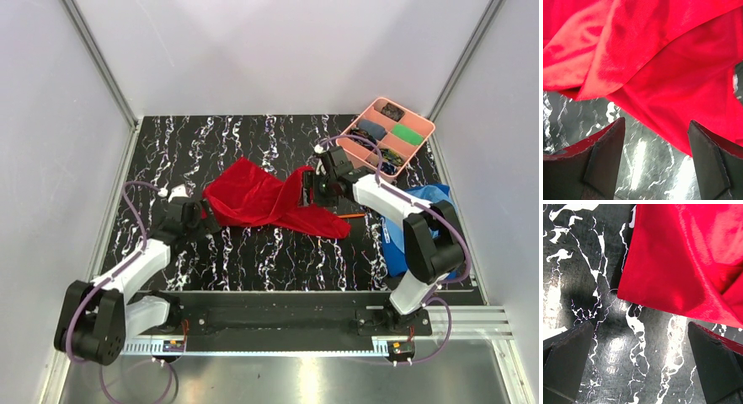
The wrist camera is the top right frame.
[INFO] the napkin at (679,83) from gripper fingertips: 71 mm.
